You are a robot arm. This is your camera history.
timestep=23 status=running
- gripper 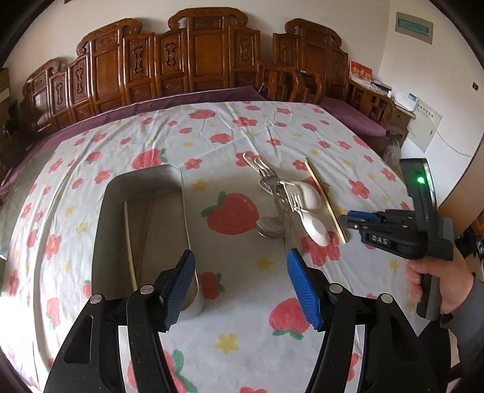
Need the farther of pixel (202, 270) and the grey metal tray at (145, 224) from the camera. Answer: the grey metal tray at (145, 224)
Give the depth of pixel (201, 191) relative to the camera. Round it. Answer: 30 centimetres
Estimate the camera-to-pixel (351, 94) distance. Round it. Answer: 115 centimetres
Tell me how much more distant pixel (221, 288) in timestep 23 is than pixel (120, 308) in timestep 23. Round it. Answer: 14 centimetres
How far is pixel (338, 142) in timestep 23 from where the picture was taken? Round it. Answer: 46 centimetres
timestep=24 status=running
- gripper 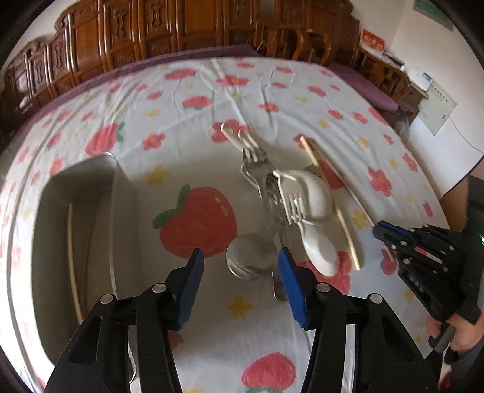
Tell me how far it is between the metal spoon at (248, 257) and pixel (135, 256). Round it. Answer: 10 centimetres
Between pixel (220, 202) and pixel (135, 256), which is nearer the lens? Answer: pixel (135, 256)
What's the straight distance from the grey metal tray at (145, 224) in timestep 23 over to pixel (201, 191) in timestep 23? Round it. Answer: 11 centimetres
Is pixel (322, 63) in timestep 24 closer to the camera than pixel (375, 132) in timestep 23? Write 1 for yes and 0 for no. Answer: 1
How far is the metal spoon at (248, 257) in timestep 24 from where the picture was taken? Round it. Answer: 15 centimetres
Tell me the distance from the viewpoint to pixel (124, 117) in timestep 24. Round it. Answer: 26 centimetres
